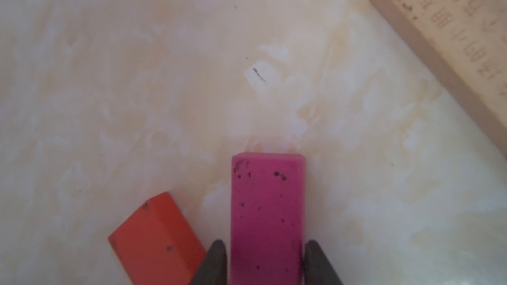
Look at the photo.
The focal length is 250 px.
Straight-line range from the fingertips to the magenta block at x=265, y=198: 0.019m.
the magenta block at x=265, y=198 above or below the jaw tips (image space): Above.
